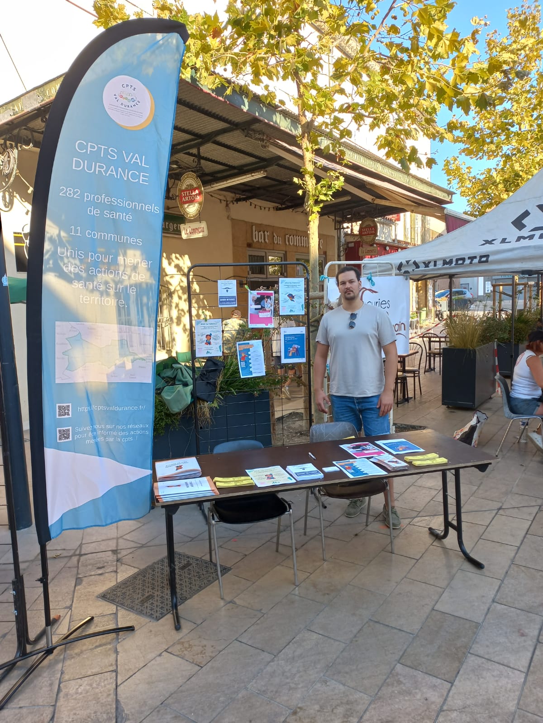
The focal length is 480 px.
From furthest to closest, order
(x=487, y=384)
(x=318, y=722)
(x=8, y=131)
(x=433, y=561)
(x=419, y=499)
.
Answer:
(x=487, y=384)
(x=8, y=131)
(x=419, y=499)
(x=433, y=561)
(x=318, y=722)

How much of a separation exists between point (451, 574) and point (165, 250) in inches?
281

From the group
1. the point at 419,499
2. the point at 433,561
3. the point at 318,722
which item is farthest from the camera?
the point at 419,499

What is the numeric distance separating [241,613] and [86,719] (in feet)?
3.12

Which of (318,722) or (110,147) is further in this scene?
(110,147)

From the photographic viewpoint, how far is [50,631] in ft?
8.20

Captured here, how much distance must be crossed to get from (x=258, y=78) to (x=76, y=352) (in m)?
4.00

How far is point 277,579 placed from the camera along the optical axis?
3.17 metres

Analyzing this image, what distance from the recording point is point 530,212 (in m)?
5.30

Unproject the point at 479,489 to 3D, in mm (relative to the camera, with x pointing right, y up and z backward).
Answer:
(1961, -1205, -4562)

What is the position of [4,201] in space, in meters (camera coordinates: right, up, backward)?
(-3.46, 2.07, -6.27)

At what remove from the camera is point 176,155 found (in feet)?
25.2

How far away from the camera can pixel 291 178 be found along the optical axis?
9203 mm

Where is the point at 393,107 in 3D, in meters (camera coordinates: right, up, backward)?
(1.38, 2.87, -5.47)

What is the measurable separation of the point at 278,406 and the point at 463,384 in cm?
291

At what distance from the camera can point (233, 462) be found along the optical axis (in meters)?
3.12

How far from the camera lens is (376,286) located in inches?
205

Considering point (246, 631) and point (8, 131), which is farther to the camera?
point (8, 131)

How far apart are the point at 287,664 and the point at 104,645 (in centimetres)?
100

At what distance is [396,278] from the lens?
5.25 meters

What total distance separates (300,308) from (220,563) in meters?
2.31

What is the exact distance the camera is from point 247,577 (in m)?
3.22

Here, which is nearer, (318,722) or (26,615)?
(318,722)
